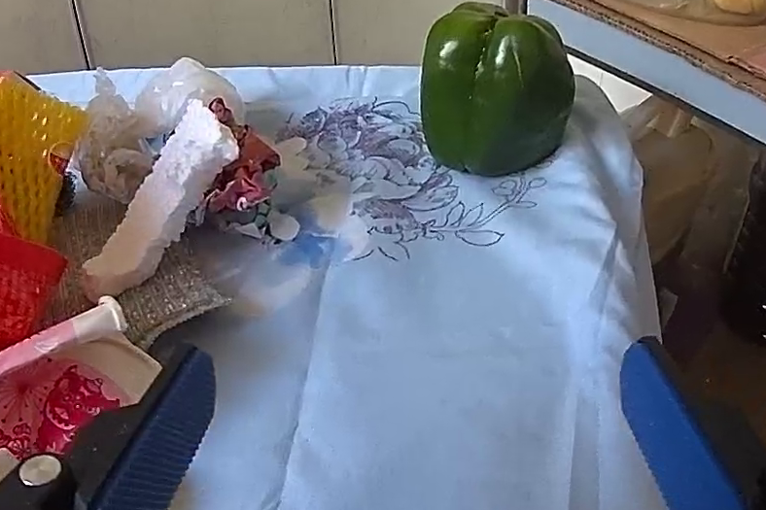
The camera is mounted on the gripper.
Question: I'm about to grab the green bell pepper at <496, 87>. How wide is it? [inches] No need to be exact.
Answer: 3 in

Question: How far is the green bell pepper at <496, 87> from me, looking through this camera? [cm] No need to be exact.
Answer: 28 cm

